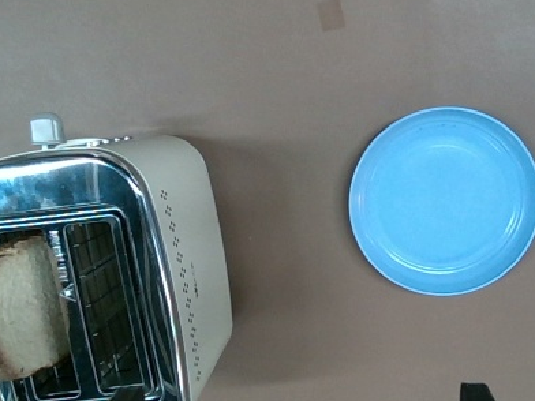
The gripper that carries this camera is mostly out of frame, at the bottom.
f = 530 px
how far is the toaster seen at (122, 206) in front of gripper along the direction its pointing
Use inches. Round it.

About 9 inches

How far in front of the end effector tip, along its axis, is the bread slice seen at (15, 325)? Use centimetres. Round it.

About 21 centimetres

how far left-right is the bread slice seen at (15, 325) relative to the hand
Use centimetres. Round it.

Left by 22 centimetres

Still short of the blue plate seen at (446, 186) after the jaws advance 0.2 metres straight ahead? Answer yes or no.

Yes

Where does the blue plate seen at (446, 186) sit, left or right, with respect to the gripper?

Right

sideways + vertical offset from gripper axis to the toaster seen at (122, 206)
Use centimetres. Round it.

Left by 15 centimetres and up by 3 centimetres

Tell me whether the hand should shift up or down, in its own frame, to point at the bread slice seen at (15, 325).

Down

